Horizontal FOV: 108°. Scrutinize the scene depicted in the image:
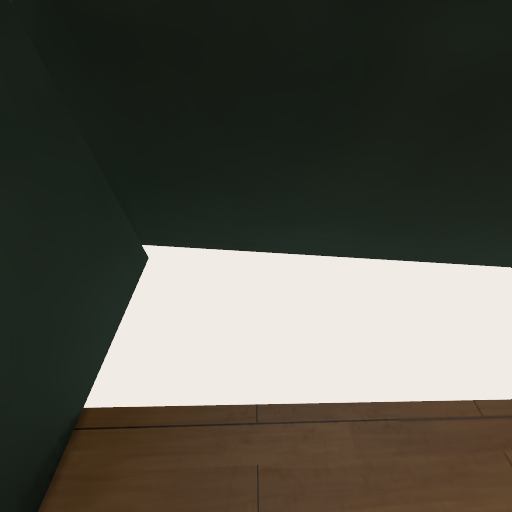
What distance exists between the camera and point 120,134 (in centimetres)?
84.8

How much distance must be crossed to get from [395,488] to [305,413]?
0.426 m

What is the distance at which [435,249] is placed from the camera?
1.526 metres

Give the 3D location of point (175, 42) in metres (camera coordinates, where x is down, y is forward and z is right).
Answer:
(-0.730, 0.636, -0.275)

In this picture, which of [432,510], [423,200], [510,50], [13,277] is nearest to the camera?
[13,277]

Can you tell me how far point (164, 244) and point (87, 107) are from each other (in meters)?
0.843

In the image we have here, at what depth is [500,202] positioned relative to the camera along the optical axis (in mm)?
1172

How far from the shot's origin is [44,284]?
63.1 cm

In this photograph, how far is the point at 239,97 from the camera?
0.752 m

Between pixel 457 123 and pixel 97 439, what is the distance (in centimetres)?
207.5

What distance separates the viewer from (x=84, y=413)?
2.692ft

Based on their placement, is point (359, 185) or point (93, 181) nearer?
point (93, 181)

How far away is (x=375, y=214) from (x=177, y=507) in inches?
67.42

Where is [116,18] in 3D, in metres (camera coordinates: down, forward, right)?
(-0.759, 0.595, -0.446)

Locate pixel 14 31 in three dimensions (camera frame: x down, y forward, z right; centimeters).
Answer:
(-61.7, 51.1, -66.4)

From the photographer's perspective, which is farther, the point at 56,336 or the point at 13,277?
the point at 56,336

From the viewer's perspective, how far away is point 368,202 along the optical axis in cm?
115.7

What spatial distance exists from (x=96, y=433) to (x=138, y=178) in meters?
1.195

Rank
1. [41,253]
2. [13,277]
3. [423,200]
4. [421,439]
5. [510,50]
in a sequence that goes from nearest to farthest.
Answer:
[13,277], [41,253], [510,50], [421,439], [423,200]

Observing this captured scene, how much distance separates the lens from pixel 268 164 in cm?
96.4

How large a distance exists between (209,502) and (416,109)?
5.860 feet

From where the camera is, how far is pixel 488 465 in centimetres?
86.4
